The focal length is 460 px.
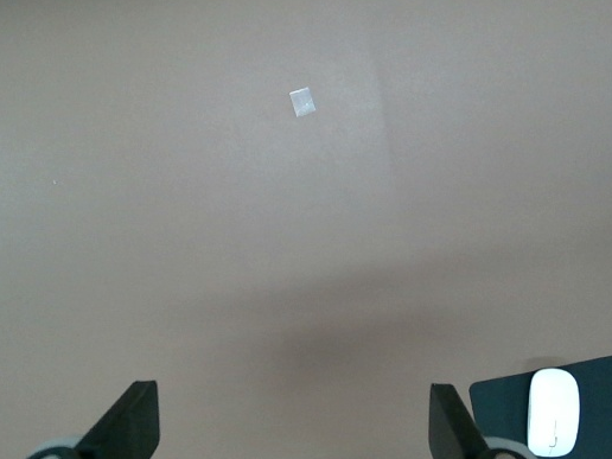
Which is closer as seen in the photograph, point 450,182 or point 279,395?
point 450,182

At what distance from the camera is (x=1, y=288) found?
599 millimetres

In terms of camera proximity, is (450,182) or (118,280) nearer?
(450,182)

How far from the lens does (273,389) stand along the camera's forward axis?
58.4 cm

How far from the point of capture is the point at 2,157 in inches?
22.87

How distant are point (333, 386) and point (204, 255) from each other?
0.750 feet

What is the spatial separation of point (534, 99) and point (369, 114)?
0.19m

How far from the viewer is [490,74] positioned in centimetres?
52.2

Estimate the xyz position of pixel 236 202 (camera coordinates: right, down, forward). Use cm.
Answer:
(-8.4, -3.3, 56.3)

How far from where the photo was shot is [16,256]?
0.59 metres

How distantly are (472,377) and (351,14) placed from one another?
18.16 inches

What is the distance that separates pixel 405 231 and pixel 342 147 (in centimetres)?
12.6

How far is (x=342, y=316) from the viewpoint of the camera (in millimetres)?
567

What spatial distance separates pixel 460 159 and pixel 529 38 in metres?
0.16

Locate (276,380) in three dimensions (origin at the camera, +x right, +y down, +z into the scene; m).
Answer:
(-0.036, 0.189, 0.582)

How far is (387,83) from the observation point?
1.750 ft

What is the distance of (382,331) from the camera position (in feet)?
1.85

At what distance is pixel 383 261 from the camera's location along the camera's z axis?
556 mm

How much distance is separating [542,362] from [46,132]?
2.205 ft

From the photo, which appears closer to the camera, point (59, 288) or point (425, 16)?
point (425, 16)

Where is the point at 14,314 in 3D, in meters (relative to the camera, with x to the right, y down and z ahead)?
(-0.373, 0.109, 0.601)
